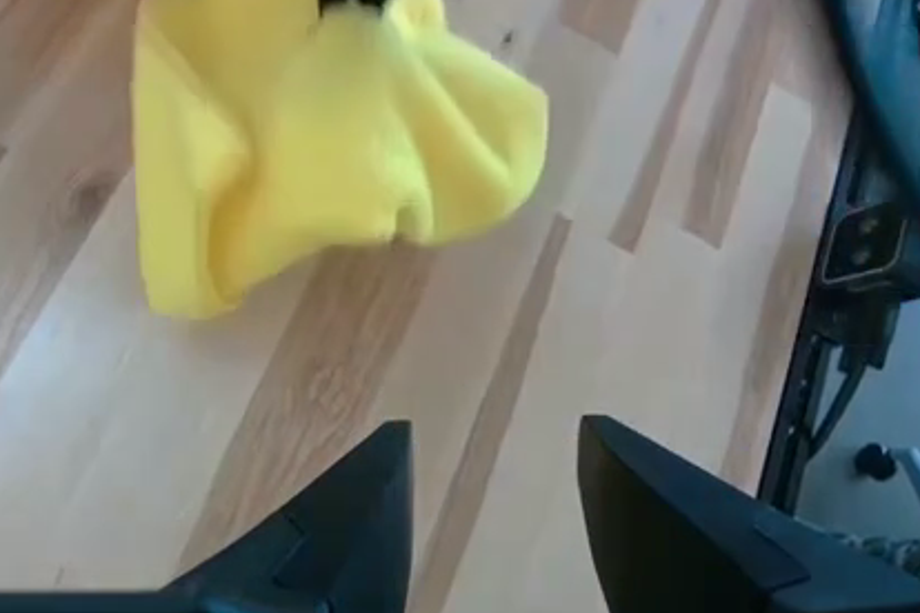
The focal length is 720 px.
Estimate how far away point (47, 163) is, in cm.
29.0
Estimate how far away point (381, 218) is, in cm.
20.8
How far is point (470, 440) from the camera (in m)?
0.311
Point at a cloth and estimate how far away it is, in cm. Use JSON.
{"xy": [338, 129], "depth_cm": 20.6}
